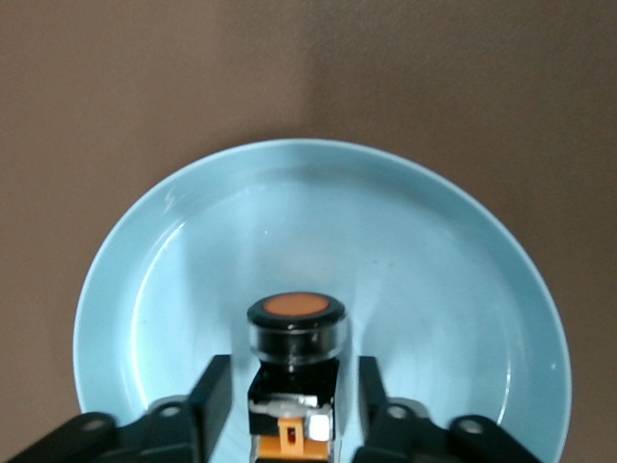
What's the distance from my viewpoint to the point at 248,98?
Its depth is about 6.0 in.

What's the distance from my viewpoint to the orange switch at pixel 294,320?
Its depth is about 5.1 in.

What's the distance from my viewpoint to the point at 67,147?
Its depth is about 6.6 in.

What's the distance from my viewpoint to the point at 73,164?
Its depth is about 6.6 in.

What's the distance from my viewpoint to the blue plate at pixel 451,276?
Its depth is about 5.6 in.

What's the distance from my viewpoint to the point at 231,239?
Its depth is about 6.0 in.

